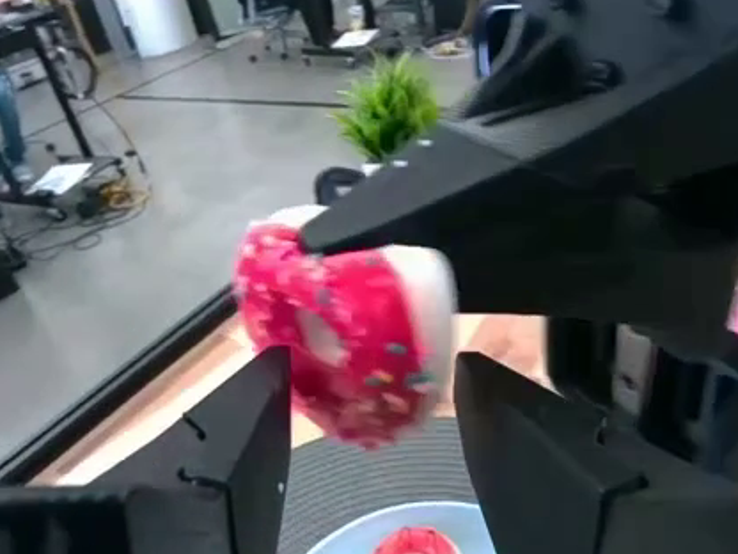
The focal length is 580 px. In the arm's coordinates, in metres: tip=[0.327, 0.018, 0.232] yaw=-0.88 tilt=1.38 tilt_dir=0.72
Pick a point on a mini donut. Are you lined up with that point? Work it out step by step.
Mini donut: pixel (341, 348)
Spot straight below the gripper: (381, 374)
Error right in the image: about -0.007 m
Error up in the image: about -0.006 m (measured in the arm's xy plane; from this camera angle, the point appears above the landing spot)
Image right, in the arm's axes = (cos(yaw), sin(yaw)) = (cos(-0.88), sin(-0.88)) = (0.637, -0.771)
Image up, in the arm's axes = (-sin(yaw), cos(yaw)) = (0.771, 0.637)
Move = error right * image right + error up * image up = -0.007 * (0.637, -0.771) + (-0.006) * (0.771, 0.637) = (-0.009, 0.002) m
New position = tip + move = (0.327, 0.018) + (-0.009, 0.002) = (0.318, 0.020) m
Distance to move = sqrt((-0.009)^2 + 0.002^2) = 0.009 m
Lined up (within 0.02 m)? 0.009 < 0.02, so yes
